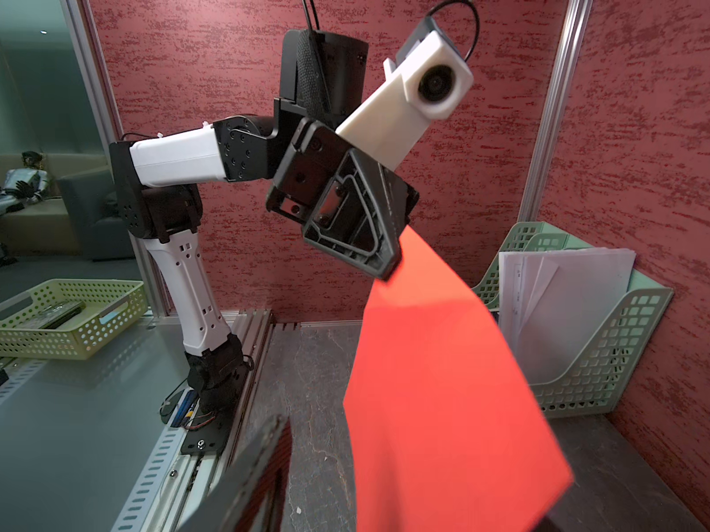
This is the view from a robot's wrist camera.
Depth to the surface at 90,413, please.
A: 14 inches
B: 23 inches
B
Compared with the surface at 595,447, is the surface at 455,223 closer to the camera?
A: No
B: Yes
A
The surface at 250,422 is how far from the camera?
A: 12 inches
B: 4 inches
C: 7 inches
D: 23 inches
D
